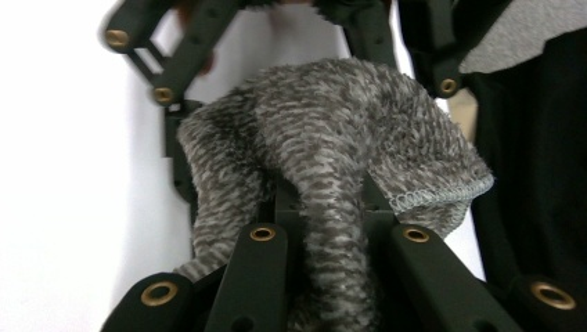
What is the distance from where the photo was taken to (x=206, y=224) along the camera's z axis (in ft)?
0.290

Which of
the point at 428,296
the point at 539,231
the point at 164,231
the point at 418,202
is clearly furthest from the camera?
the point at 539,231

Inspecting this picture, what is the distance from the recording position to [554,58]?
10.38 inches

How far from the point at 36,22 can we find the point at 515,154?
35.0 centimetres

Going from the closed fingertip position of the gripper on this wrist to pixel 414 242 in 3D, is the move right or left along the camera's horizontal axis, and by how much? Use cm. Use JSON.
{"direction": "right", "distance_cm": 1.9}

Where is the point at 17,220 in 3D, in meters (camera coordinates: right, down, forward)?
(-0.133, 0.026, 0.144)

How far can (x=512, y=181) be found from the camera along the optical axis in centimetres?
24.6

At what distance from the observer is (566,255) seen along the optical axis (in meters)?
0.221

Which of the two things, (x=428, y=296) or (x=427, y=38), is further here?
(x=427, y=38)

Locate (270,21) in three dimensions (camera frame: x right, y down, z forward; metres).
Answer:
(-0.014, -0.086, 0.178)

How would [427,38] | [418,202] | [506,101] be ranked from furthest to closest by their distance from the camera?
[506,101]
[427,38]
[418,202]

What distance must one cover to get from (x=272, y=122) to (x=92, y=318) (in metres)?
0.132

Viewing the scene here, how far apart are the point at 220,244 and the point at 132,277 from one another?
8.5 cm

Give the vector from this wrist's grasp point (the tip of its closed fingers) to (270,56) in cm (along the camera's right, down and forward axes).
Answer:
(-2.3, -7.1, 5.9)

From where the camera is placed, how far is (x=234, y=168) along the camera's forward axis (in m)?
0.091

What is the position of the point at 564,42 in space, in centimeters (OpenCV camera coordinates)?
(24.3, -11.1, 26.8)

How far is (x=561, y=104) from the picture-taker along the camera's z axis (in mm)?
246

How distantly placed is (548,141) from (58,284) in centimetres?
34.0

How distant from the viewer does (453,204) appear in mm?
95

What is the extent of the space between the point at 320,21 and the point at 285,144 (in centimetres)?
13.1

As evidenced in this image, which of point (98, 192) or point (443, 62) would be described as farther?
point (98, 192)

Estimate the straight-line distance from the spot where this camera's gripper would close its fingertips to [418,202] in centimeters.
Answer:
3.7

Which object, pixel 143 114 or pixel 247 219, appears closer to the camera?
pixel 247 219

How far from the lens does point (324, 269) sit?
7.2 cm

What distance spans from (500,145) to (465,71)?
2.757 ft

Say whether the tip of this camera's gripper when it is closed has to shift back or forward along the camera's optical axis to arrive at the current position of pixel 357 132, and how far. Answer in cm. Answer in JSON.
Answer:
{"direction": "back", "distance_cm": 3.3}

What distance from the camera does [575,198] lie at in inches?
9.08
